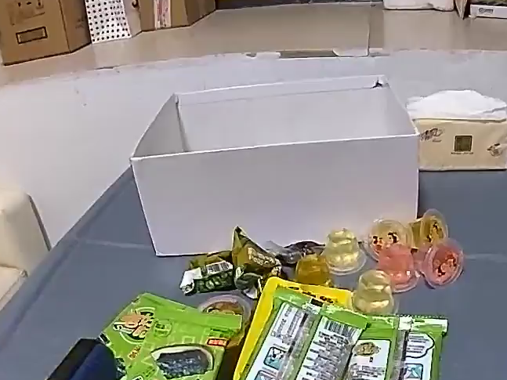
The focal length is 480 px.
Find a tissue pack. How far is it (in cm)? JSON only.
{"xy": [465, 134], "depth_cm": 59.4}
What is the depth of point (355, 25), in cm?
88.4
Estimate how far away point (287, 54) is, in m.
0.737
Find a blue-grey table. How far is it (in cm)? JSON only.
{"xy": [501, 291], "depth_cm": 42.7}
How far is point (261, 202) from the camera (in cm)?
47.6
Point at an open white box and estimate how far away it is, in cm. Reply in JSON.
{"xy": [281, 173], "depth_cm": 45.9}
